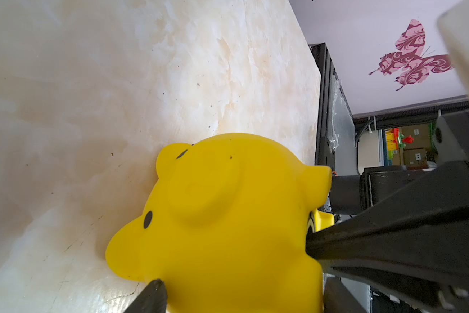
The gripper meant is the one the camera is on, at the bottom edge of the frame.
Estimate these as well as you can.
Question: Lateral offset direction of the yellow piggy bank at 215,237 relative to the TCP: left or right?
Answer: Left, judging by the image.

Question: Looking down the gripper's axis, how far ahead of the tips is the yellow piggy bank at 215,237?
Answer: 1.4 cm along the approach axis.

